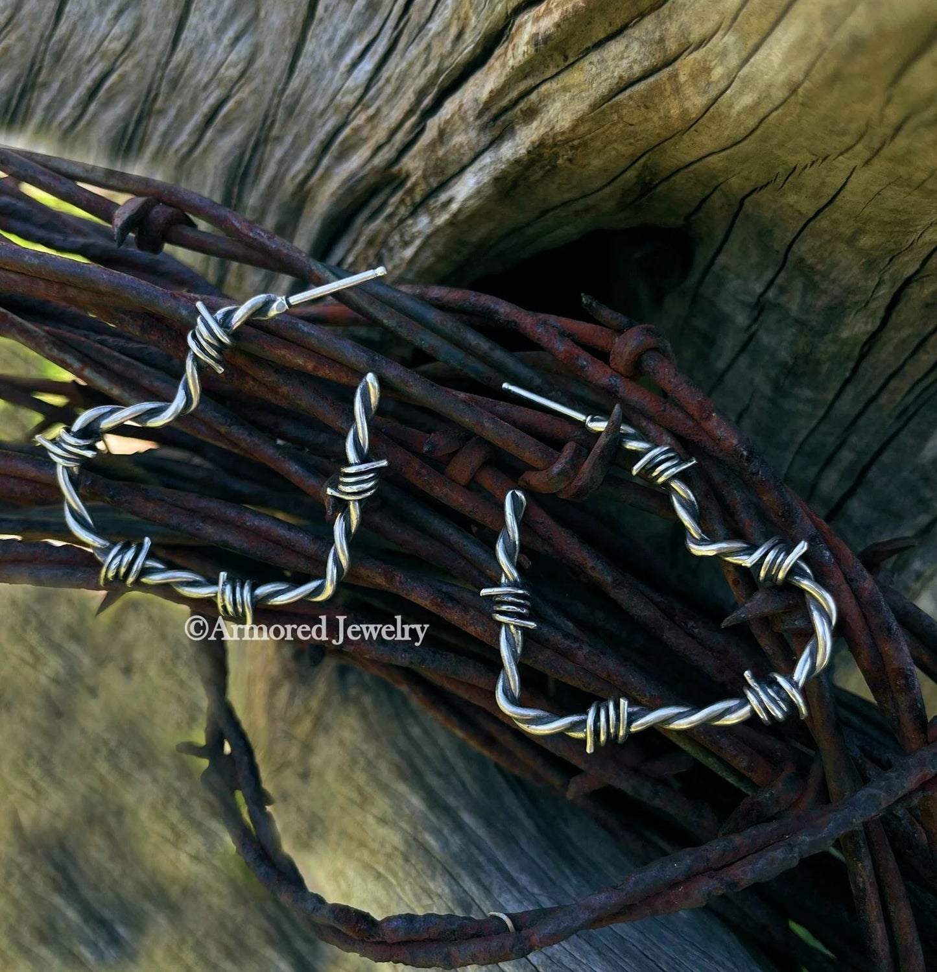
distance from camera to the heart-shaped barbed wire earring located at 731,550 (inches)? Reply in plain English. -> I'd estimate 5.1 inches.
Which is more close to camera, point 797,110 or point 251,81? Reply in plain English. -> Point 797,110, by the look of it.
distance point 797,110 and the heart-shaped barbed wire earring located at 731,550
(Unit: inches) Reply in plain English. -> The distance is about 1.7 inches.
